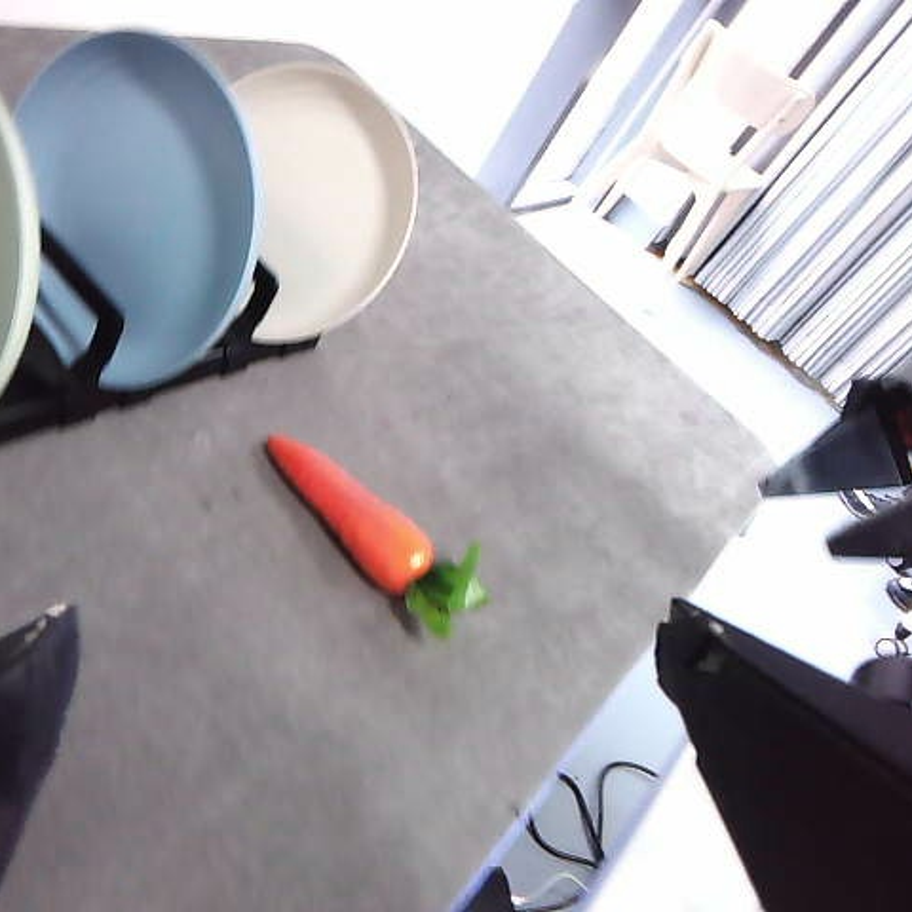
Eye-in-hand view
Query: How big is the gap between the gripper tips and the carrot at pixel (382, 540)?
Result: 16.1in
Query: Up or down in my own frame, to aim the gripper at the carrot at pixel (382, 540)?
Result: down
